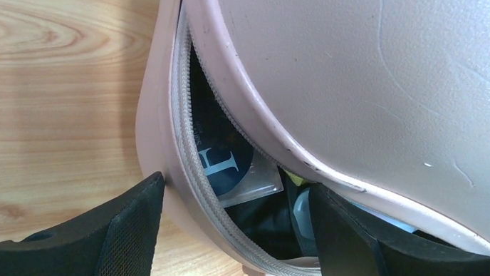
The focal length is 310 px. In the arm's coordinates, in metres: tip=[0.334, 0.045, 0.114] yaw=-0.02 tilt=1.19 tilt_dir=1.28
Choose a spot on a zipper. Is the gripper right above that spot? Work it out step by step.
Zipper: at (272, 266)
Spot straight below the gripper: (167, 194)
Gap right in the picture ≈ 0.011 m
Gap up in the picture ≈ -0.038 m
Picture right, in the arm's axes = (cos(yaw), sin(yaw)) = (cos(-0.02), sin(-0.02)) = (1.000, -0.020)
Picture up, in the arm's axes = (-sin(yaw), cos(yaw)) = (0.020, 1.000)
Move = gap right × picture right + gap up × picture up = 0.011 × (1.000, -0.020) + (-0.038) × (0.020, 1.000) = (0.010, -0.038) m
New position = tip + move = (0.334, 0.045) + (0.010, -0.038) = (0.344, 0.007) m
Distance to move = √(0.010² + (-0.038)²) = 0.039 m
Lined up (within 0.02 m)? 0.039 ≥ 0.02, so no
